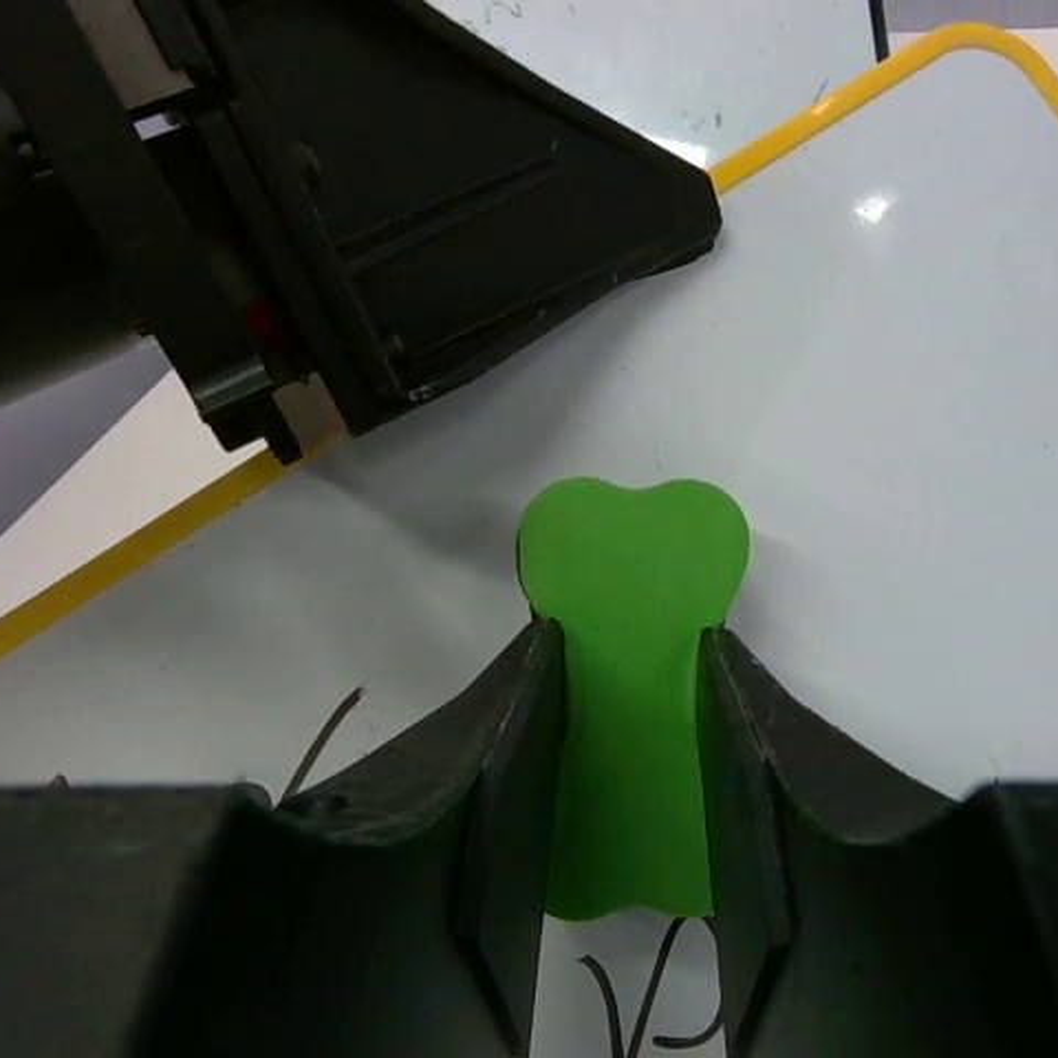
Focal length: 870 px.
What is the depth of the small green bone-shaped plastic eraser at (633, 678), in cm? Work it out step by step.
Actual size ≈ 6.7 cm
Opposite edges: (633, 490), (633, 904)
Apparent size = 904 − 490 = 414 px
Depth = focal length × actual size ÷ apparent size = 870 × 6.7 ÷ 414 = 14.1 cm
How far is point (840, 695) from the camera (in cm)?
16.0
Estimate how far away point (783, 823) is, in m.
0.07
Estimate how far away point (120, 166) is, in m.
0.10
